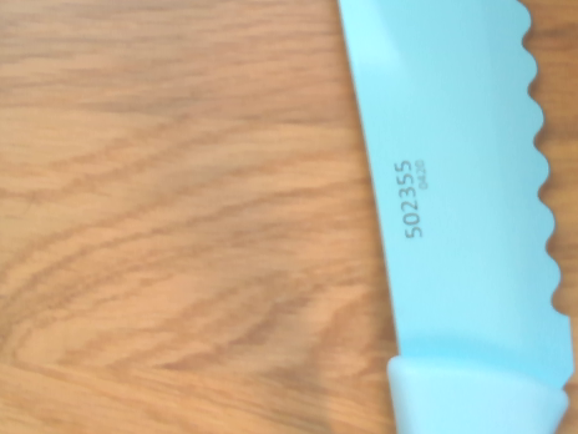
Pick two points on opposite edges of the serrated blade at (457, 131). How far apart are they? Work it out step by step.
Physical size ≈ 3.4 cm
Opposite edges: (366, 144), (542, 120)
Size in the image = √((542 - 366)² + (144 - 120)²) = 178 px
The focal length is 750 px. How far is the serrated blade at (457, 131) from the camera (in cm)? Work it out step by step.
Distance from the camera = focal length × physical size / size in the image = 750 × 3.4 / 178 = 14.3 cm
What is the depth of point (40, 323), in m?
0.142
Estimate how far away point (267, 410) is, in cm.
14.1
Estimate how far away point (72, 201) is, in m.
0.145
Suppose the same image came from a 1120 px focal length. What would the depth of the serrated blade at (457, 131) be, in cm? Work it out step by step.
Distance from the camera = focal length × physical size / size in the image = 1120 × 3.4 / 178 = 21.4 cm
